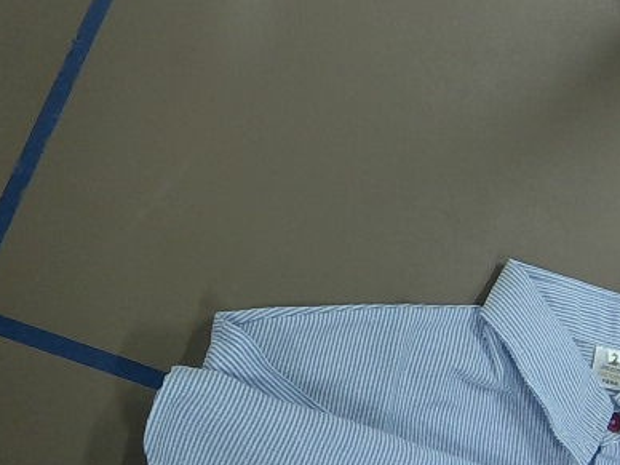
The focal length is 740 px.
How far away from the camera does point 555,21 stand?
0.508m

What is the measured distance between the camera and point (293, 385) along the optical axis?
40.9cm

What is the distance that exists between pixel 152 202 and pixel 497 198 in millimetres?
212

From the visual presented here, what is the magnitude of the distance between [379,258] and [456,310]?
2.19 inches

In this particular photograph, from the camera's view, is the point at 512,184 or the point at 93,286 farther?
the point at 512,184

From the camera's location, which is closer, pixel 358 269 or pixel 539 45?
pixel 358 269

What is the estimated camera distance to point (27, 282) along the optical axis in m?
0.383

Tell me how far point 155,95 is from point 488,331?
237 millimetres

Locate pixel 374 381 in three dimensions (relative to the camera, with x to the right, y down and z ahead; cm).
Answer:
(3.7, 8.4, 42.1)

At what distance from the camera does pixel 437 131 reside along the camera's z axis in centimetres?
46.5

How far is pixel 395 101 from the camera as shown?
462 mm

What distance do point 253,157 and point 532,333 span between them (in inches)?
7.69

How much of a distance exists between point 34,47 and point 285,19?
0.147 metres

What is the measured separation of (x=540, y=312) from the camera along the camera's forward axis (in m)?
0.449

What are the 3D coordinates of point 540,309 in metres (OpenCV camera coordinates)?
(0.139, 0.046, 0.450)

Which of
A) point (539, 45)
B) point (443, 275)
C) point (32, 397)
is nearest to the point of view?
point (32, 397)

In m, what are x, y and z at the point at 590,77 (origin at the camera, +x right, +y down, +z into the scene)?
(0.188, -0.104, 0.505)

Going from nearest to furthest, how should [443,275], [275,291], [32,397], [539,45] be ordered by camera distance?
1. [32,397]
2. [275,291]
3. [443,275]
4. [539,45]

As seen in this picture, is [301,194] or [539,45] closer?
[301,194]

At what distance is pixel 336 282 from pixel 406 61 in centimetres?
14.9

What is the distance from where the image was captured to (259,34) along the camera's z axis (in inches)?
17.61

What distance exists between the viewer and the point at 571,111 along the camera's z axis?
19.50 inches

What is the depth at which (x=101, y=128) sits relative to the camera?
41.0cm
